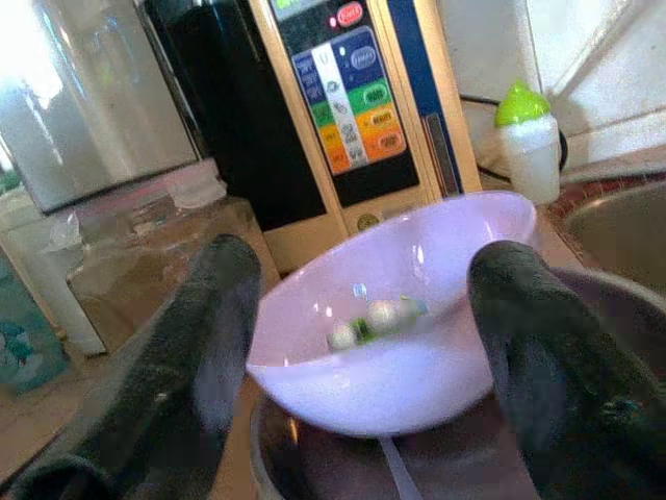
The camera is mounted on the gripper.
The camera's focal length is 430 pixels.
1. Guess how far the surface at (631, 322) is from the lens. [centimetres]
17.5 centimetres.
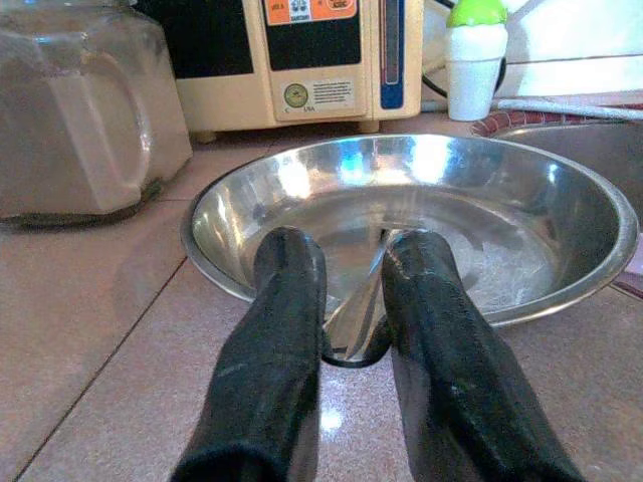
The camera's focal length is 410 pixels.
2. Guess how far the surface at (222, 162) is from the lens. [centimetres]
31.9 centimetres.
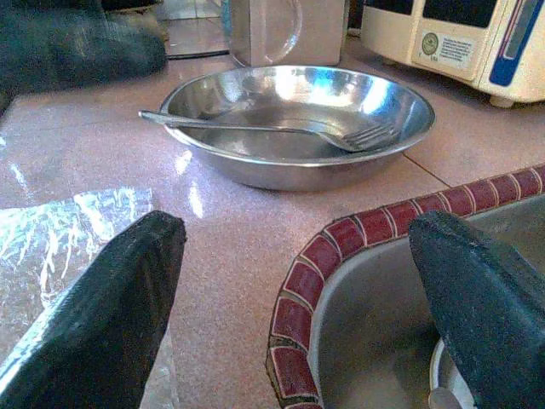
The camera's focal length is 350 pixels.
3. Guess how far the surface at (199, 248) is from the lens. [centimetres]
16.3 centimetres.
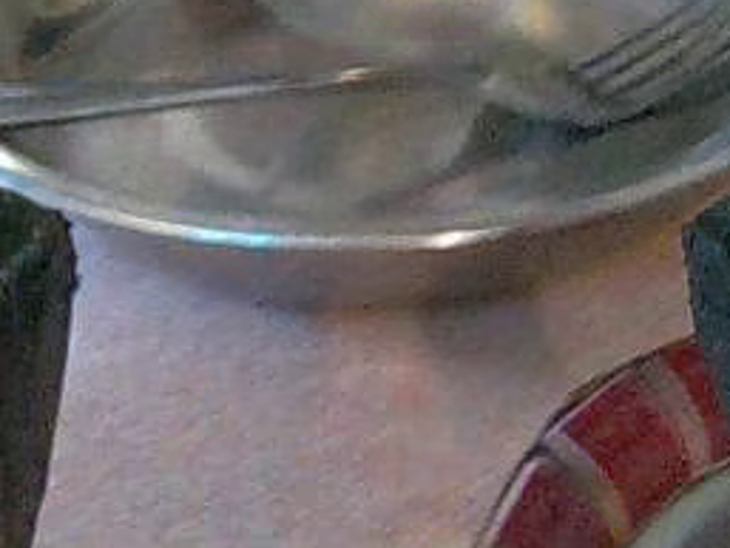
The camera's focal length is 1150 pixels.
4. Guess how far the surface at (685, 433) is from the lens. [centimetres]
16.8 centimetres.
